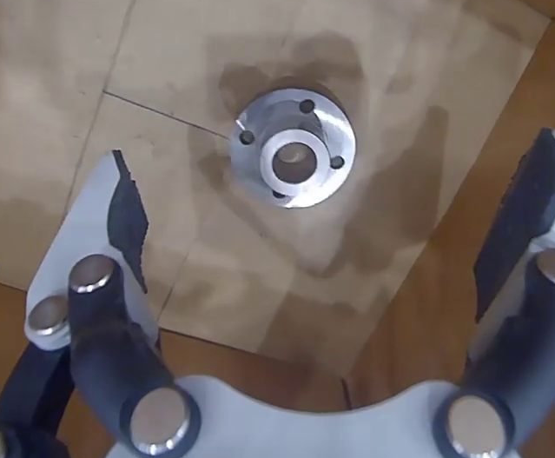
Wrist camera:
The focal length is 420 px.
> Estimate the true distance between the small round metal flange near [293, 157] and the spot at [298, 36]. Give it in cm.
roughly 5.4 cm
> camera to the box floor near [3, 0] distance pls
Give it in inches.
About 6.3 in from the camera.
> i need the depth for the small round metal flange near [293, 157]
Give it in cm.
Somewhere near 18.7 cm.
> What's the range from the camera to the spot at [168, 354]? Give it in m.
Approximately 0.237 m.
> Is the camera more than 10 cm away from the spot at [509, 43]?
Yes
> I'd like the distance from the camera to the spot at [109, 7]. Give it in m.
0.161 m.
